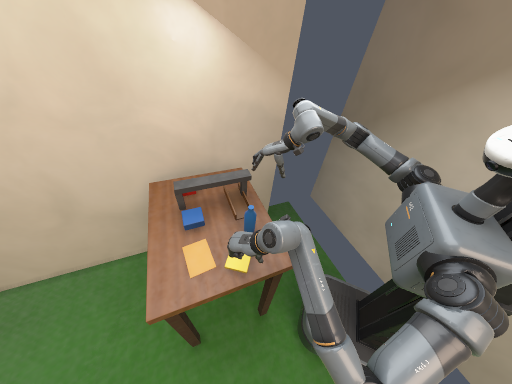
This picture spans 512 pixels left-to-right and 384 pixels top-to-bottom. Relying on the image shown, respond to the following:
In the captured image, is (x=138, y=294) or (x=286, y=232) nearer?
(x=286, y=232)

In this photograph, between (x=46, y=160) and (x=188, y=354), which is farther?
(x=188, y=354)

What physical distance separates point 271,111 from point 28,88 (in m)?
1.062

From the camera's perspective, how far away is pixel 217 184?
85.9cm

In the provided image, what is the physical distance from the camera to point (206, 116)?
100.7 cm

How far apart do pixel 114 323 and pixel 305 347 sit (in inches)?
48.20

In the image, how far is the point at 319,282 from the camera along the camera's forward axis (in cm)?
40.4

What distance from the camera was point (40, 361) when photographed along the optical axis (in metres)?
1.027

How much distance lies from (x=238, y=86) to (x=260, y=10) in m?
0.310

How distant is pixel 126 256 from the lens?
149.4 cm

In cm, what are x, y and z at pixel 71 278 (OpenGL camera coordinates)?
(-136.3, -63.9, -134.9)

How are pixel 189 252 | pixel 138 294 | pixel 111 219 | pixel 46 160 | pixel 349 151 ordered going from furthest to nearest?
pixel 349 151, pixel 138 294, pixel 111 219, pixel 46 160, pixel 189 252

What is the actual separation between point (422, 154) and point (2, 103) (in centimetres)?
199.6

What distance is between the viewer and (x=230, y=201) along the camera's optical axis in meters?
0.911

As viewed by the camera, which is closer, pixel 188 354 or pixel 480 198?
pixel 480 198

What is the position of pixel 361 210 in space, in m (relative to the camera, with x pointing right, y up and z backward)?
(0.905, -0.159, -1.566)

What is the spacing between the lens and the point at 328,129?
69.0 cm

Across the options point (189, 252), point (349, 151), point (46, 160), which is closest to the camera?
point (189, 252)

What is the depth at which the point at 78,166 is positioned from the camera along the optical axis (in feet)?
3.058

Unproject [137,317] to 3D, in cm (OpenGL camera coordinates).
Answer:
(-78.4, -83.0, -120.8)

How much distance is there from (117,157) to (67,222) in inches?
22.25

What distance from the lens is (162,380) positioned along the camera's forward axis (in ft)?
3.311

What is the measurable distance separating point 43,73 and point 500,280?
1.523 meters
